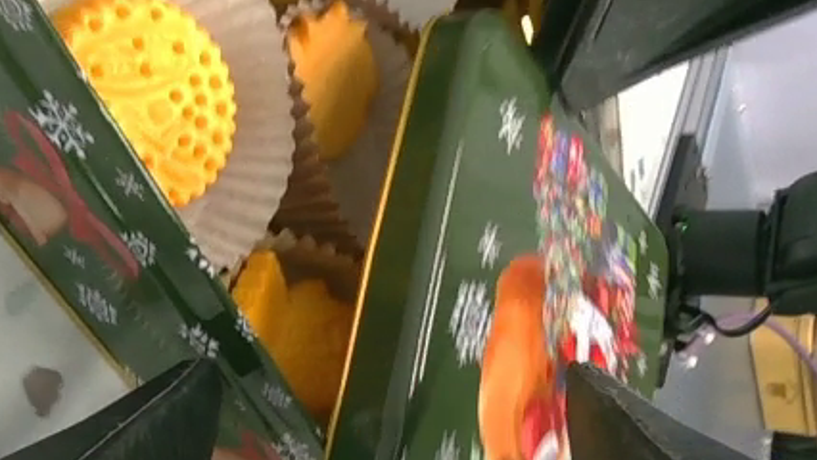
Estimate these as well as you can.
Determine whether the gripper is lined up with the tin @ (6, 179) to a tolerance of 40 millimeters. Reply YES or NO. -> NO
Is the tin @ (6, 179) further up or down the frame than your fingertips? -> Up
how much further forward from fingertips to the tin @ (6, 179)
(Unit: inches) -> Approximately 0.8 inches
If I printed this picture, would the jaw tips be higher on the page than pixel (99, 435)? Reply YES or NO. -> YES
